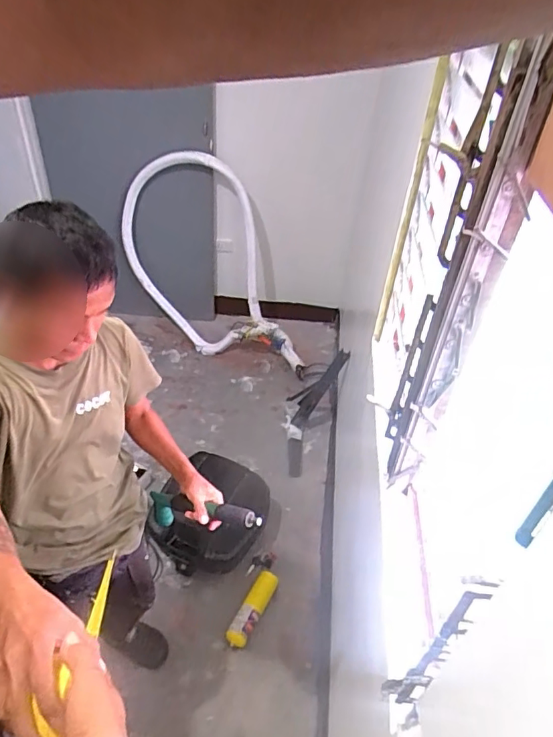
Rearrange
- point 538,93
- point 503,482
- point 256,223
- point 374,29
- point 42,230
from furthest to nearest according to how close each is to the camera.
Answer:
point 256,223, point 503,482, point 42,230, point 538,93, point 374,29

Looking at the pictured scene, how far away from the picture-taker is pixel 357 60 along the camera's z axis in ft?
0.374

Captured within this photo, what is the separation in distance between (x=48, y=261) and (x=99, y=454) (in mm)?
441

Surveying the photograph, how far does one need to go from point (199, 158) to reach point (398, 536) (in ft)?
6.418

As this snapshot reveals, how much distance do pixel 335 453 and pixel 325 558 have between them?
0.487m

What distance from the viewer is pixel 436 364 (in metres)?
0.896

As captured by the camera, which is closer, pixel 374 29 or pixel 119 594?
pixel 374 29

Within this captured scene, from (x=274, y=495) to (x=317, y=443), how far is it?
1.174 feet

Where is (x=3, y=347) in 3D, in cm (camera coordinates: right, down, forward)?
(-42.9, -3.3, 80.4)

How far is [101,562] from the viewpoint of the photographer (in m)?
1.066

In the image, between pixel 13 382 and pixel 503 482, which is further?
pixel 503 482

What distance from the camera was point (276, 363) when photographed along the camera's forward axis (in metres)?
2.926

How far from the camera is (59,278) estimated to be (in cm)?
72.5

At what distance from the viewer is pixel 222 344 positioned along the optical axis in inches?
114.20

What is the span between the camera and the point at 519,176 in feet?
2.205

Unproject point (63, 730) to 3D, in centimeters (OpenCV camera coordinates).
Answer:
(-18.4, 31.4, 44.2)

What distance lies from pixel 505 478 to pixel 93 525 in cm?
84.4

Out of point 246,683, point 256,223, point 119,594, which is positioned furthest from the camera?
point 256,223

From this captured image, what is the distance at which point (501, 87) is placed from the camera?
0.695 m

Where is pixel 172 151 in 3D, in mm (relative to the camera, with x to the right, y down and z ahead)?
(-480, -1002, 2359)

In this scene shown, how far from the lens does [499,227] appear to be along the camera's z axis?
2.382 feet

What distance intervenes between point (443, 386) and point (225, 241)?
7.015 feet

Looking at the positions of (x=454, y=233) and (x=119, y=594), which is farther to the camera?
(x=119, y=594)
